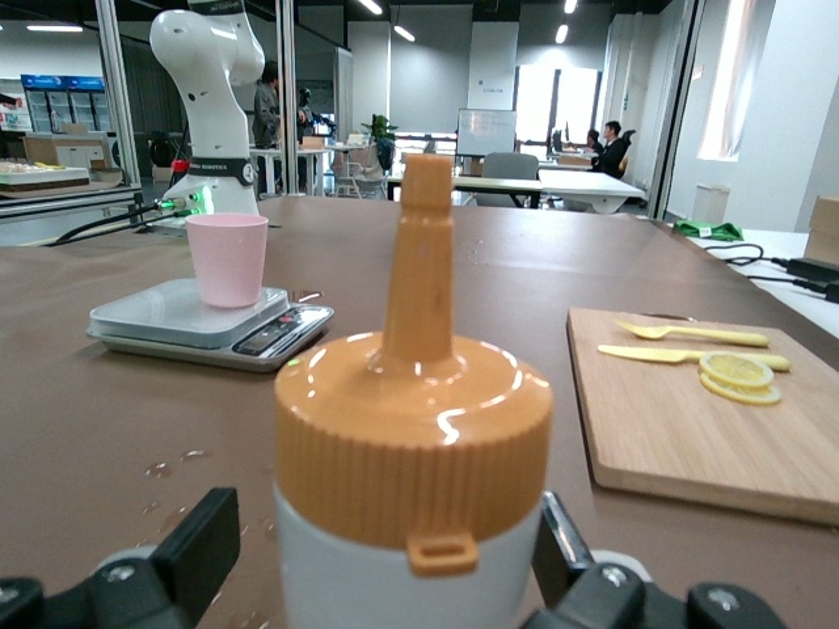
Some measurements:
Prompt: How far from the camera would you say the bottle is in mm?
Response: roughly 79 millimeters

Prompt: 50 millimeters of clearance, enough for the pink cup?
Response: no

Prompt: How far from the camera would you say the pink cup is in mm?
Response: roughly 471 millimeters

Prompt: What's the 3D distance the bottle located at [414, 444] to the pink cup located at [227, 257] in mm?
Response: roughly 438 millimeters

